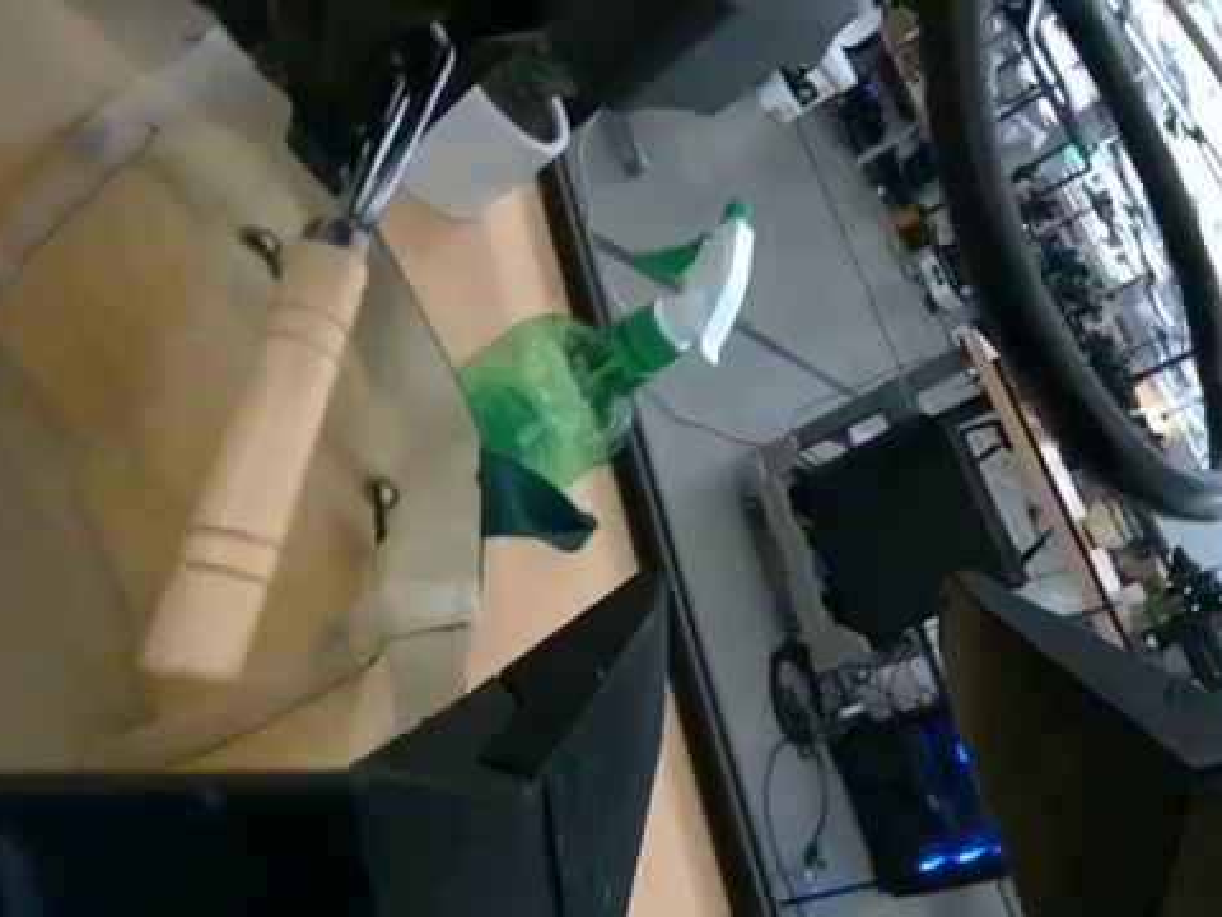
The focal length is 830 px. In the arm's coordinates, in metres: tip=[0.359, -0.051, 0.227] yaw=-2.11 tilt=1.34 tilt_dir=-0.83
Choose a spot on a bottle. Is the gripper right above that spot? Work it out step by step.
Bottle: pixel (553, 380)
Spot straight below the gripper: below the image
Offset right in the image ≈ 0.063 m
Offset up in the image ≈ 0.268 m
Image right, in the arm's axes = (cos(yaw), sin(yaw)) = (cos(-2.11), sin(-2.11)) = (-0.513, -0.858)
Image up, in the arm's axes = (-sin(yaw), cos(yaw)) = (0.858, -0.513)
Move = offset right × image right + offset up × image up = 0.063 × (-0.513, -0.858) + 0.268 × (0.858, -0.513) = (0.198, -0.192) m
New position = tip + move = (0.359, -0.051) + (0.198, -0.192) = (0.557, -0.243) m
Length of the move = √(0.198² + (-0.192)²) = 0.276 m
Lined up (within 0.02 m)? 0.276 ≥ 0.02, so no
